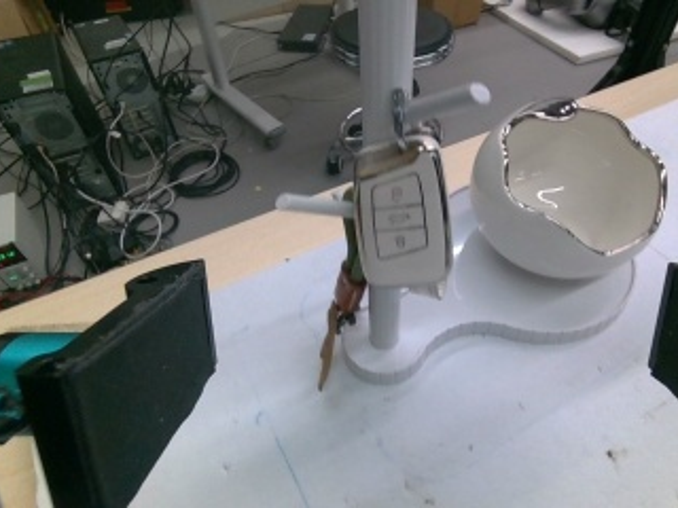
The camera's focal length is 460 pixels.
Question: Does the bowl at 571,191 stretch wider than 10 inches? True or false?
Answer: False.

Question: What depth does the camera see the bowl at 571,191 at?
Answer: Approx. 14.6 inches.

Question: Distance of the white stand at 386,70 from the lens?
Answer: Approx. 6.4 inches.

